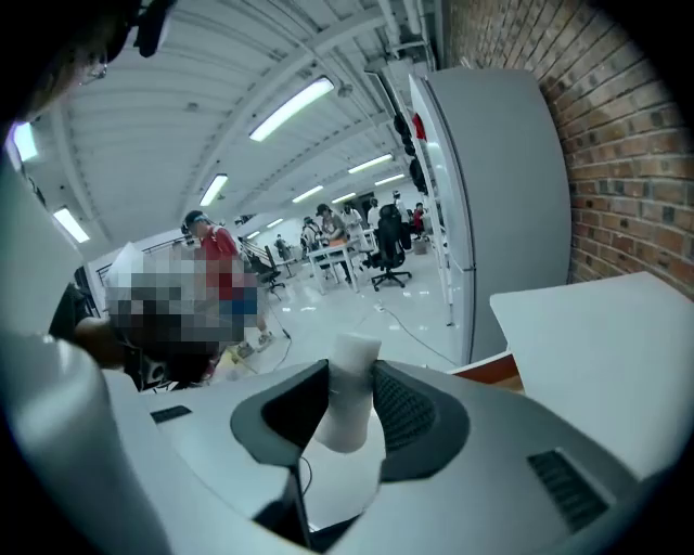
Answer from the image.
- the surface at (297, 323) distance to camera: 2.222 metres
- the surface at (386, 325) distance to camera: 1.616 metres
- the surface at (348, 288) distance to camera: 2.918 metres
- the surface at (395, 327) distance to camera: 1.538 metres
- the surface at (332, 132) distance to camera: 2.550 metres
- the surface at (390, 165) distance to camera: 3.897 metres
